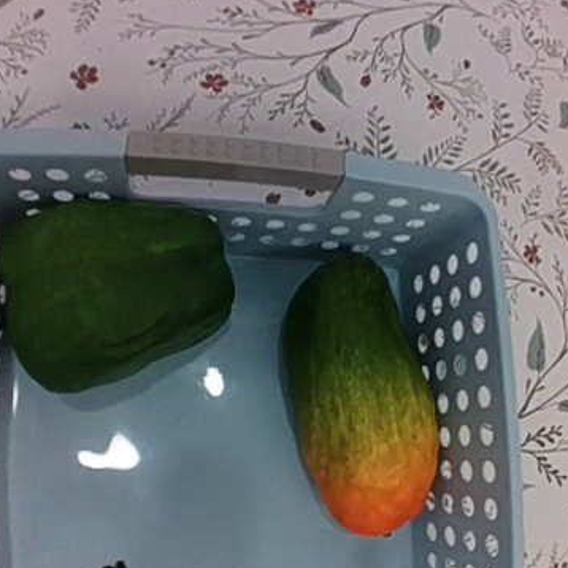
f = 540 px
I'd like the distance from the camera to the green-orange mango at 360,397. Answer: ~8 inches
Estimate the physical length of the green-orange mango at 360,397 from the picture. Answer: ~5 inches
What would you say the width of the green-orange mango at 360,397 is? Answer: ~2 inches
